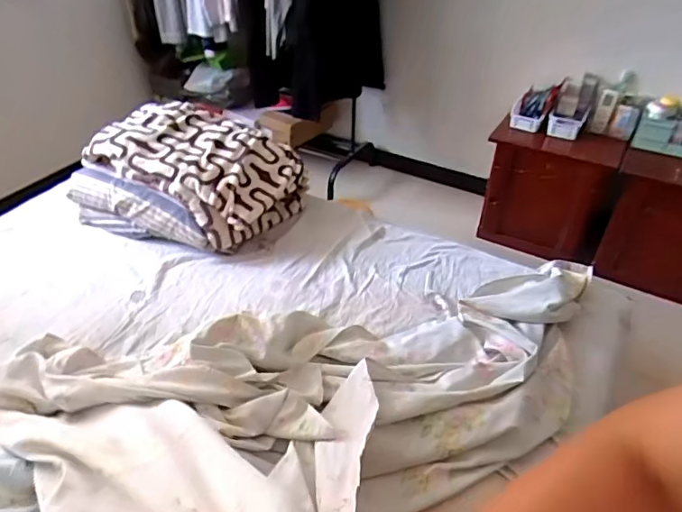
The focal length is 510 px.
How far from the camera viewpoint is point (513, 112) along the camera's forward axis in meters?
1.832

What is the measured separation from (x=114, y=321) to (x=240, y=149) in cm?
60.9

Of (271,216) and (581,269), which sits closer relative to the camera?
(581,269)

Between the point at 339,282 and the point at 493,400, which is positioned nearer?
the point at 493,400

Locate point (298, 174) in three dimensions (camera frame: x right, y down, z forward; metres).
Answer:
(-0.130, -0.248, 1.563)

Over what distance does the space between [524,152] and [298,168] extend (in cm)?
82.4

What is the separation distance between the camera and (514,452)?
994 millimetres

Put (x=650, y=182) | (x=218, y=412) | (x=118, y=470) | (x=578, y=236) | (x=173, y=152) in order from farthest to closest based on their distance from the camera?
(x=578, y=236)
(x=650, y=182)
(x=173, y=152)
(x=218, y=412)
(x=118, y=470)

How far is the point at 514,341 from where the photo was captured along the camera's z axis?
3.732 ft

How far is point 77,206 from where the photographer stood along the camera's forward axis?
1605 mm

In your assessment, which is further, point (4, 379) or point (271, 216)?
point (271, 216)

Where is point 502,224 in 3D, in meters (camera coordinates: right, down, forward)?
(0.624, -0.121, 1.990)

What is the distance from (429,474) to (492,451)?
0.429 feet

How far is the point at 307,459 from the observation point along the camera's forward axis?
37.48 inches

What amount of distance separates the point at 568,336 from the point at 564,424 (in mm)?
242

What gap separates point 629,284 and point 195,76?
2.036m

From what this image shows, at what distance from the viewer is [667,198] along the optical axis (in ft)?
5.538

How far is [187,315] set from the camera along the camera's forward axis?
132.3cm

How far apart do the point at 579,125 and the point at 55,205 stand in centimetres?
174.5

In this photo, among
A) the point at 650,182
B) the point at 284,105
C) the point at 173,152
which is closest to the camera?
the point at 173,152

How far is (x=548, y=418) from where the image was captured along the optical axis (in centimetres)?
104.0

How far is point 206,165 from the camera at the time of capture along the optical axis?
4.854 ft

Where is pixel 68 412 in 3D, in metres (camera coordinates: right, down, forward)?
(-0.520, 0.298, 0.979)
